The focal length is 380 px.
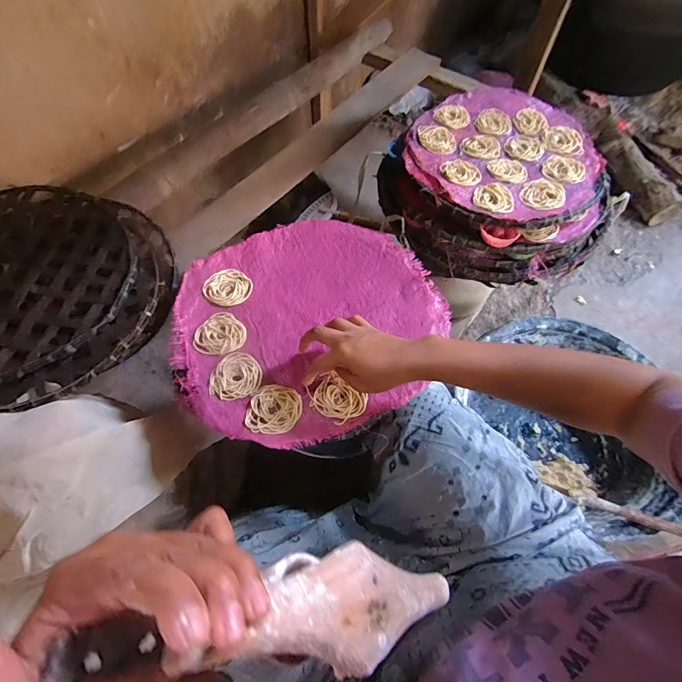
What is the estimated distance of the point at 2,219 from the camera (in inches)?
25.30

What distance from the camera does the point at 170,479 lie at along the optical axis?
0.529 m

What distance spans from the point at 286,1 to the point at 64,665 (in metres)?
1.344

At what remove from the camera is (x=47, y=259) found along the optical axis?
59.7cm

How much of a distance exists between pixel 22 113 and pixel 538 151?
988 mm

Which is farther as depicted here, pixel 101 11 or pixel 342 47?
pixel 342 47

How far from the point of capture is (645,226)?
1.168 metres

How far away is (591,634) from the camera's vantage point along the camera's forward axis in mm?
249

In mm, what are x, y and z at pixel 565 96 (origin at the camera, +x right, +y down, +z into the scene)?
(729, -794, 1225)

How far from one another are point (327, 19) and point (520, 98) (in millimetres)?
635

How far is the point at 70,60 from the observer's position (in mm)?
734

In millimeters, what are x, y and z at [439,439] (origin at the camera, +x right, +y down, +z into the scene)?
(135, 135, 514)

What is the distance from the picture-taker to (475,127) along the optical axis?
0.738 meters

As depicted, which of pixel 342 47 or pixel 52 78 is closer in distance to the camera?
pixel 52 78

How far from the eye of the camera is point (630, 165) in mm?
1222

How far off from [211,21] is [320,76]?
282 mm

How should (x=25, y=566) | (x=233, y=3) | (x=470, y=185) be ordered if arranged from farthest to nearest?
(x=233, y=3) > (x=470, y=185) > (x=25, y=566)

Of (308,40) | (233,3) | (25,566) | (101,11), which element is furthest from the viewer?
(308,40)

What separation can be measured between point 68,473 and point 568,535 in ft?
2.022

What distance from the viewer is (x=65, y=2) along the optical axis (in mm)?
680

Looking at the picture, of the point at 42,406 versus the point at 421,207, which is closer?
the point at 42,406

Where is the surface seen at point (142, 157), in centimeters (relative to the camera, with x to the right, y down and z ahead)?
(-50.3, -46.5, 95.5)

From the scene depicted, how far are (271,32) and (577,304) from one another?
43.72 inches
